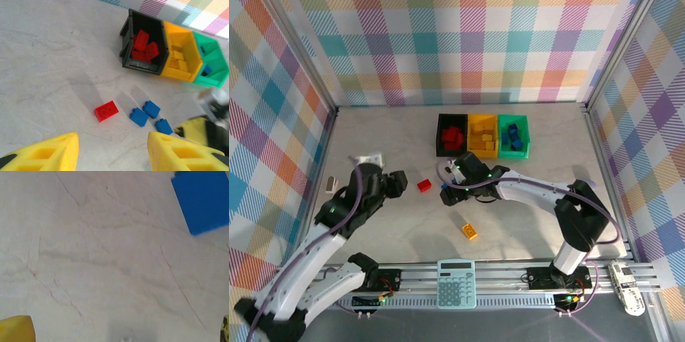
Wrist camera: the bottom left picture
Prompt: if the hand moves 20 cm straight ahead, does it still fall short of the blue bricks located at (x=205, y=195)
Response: no

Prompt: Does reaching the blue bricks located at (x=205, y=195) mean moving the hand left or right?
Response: right

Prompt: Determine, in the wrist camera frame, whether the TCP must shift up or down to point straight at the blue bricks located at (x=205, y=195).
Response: up

